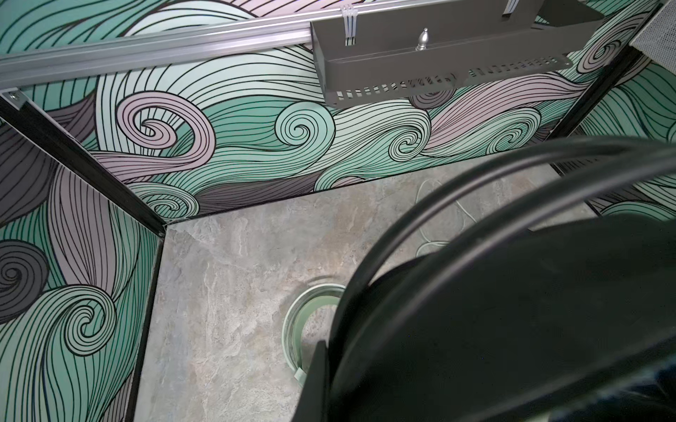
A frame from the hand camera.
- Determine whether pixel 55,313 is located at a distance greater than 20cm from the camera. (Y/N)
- Y
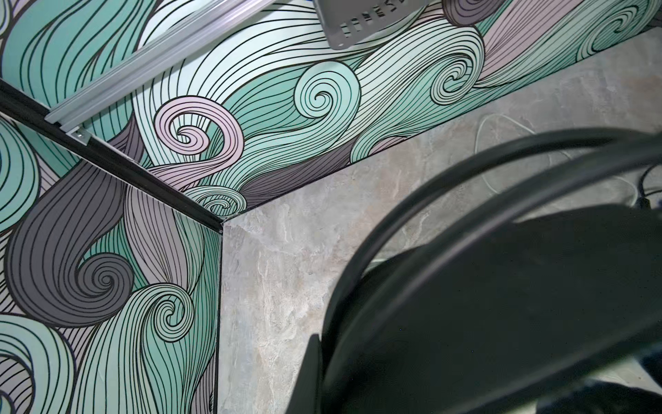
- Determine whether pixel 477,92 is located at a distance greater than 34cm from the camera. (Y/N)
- Y
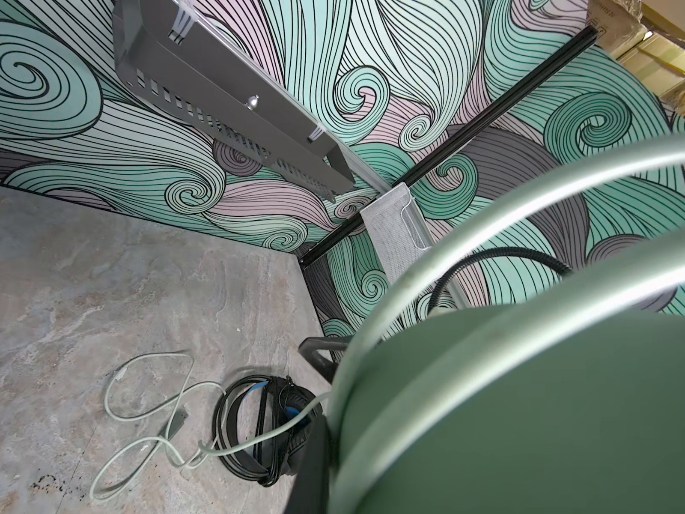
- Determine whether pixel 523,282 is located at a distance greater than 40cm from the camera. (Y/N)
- Y
